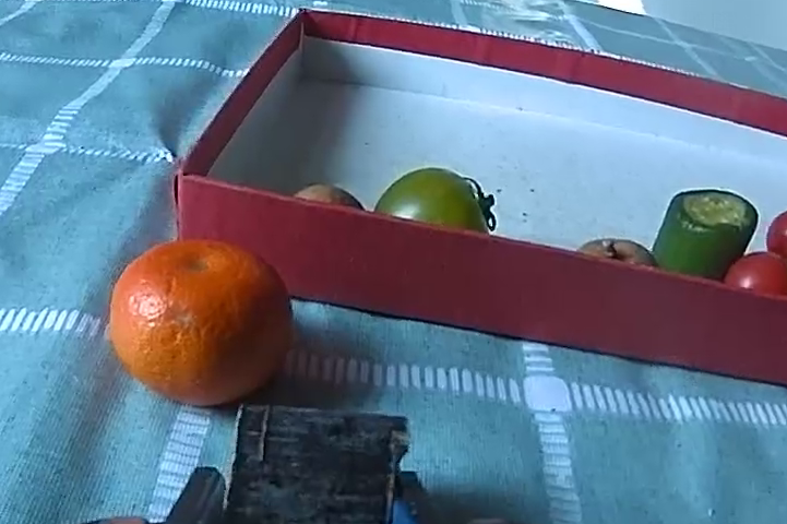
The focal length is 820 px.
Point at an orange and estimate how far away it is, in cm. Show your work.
Location: (201, 325)
Edges: (109, 323), (291, 323)
Span in pixels = 291 - 109 = 182 px
Actual span: about 4.4 cm
Distance = focal length * actual span / span in pixels = 820 * 4.4 / 182 = 19.8 cm
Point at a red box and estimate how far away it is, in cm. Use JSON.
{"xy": [583, 143], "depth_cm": 34.7}
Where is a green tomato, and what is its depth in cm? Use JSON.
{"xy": [431, 192], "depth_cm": 23.4}
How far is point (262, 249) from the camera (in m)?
0.228
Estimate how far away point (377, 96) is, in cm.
37.0
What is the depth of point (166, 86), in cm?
35.8
